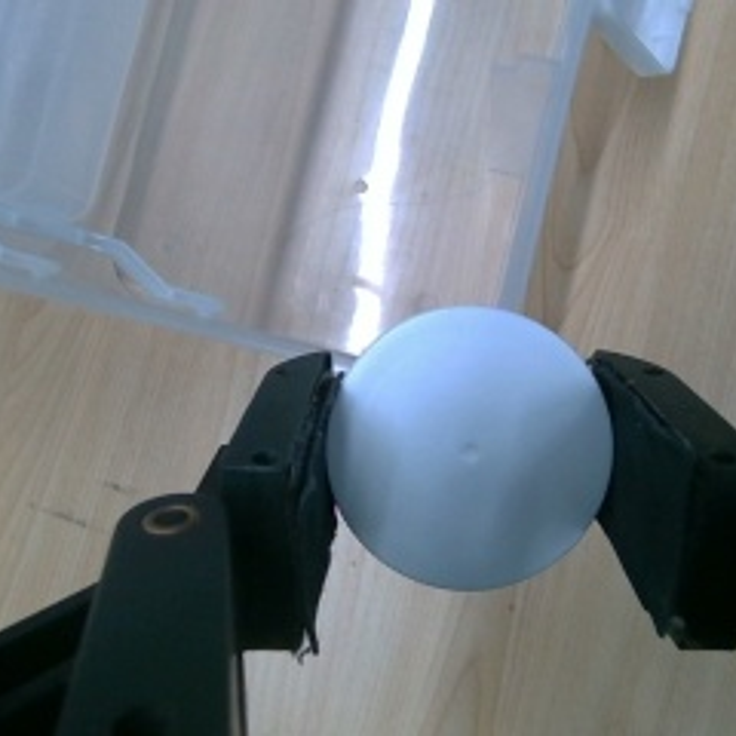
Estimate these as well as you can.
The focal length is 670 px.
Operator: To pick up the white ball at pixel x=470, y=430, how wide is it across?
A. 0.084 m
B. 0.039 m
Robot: B
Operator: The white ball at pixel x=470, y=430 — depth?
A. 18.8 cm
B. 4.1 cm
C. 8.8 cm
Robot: C
